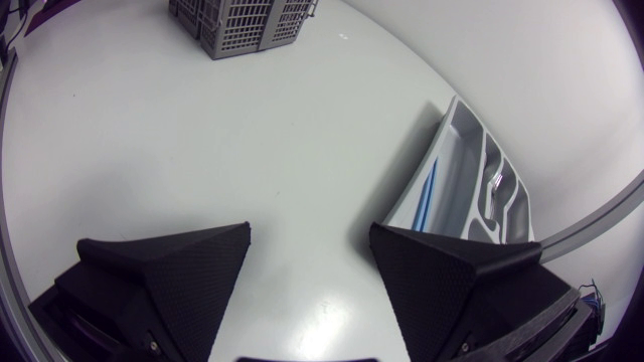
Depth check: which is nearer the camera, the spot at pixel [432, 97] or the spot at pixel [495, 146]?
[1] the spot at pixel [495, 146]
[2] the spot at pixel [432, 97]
[1]

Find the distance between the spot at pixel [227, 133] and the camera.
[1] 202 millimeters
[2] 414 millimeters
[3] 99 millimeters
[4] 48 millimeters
[1]

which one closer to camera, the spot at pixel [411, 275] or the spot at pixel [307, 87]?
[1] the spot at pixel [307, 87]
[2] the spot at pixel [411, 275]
[2]

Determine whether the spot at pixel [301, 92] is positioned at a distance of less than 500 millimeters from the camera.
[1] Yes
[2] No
[1]

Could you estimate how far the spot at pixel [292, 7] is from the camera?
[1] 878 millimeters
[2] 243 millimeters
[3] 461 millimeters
[2]

